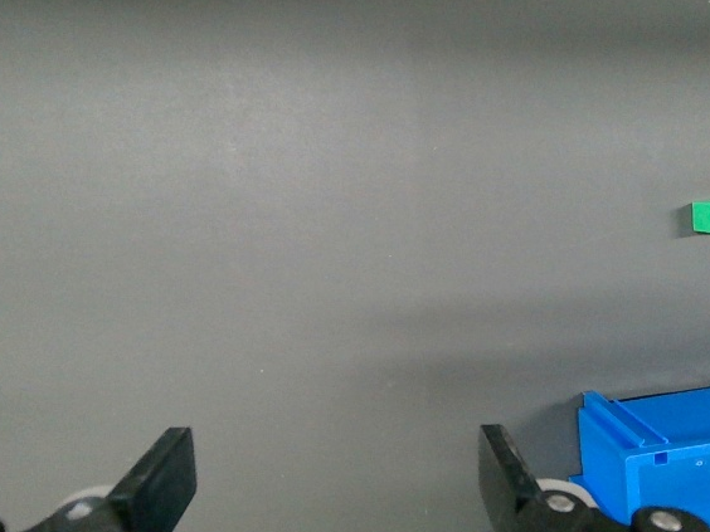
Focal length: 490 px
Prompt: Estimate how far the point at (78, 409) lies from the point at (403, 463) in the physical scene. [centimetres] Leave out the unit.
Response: 41.5

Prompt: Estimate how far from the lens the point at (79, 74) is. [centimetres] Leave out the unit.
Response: 55.3

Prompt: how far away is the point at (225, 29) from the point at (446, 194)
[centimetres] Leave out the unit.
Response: 30.9

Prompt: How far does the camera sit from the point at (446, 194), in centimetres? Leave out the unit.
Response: 57.4

